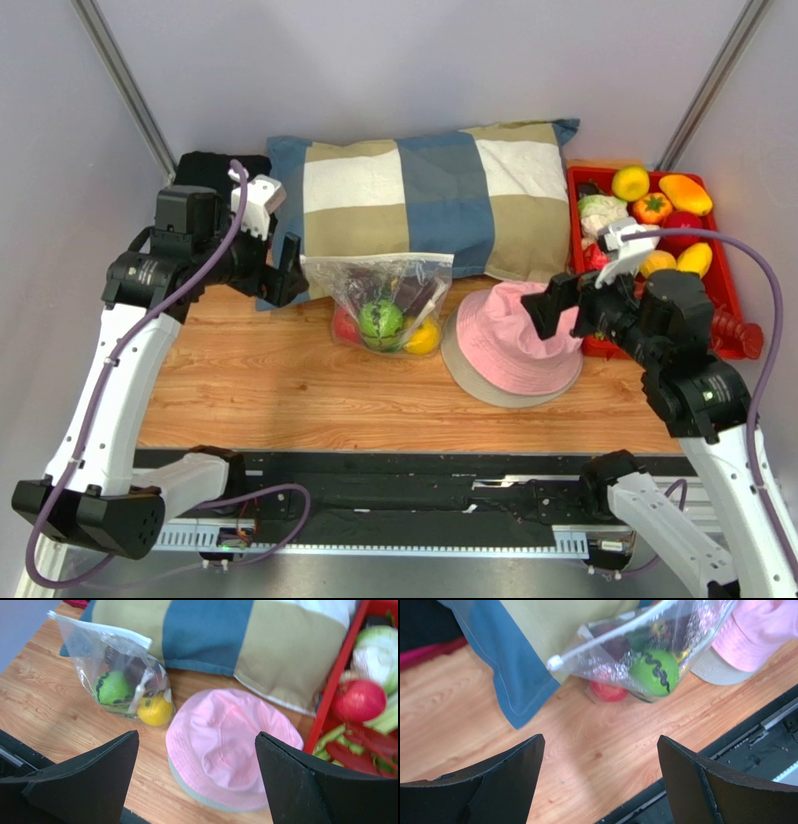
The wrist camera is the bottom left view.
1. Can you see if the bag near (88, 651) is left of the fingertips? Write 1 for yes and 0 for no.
1
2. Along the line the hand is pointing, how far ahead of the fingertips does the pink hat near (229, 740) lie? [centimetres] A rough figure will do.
7
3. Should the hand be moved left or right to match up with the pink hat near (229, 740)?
right
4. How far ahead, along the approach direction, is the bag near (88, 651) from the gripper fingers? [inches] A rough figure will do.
10
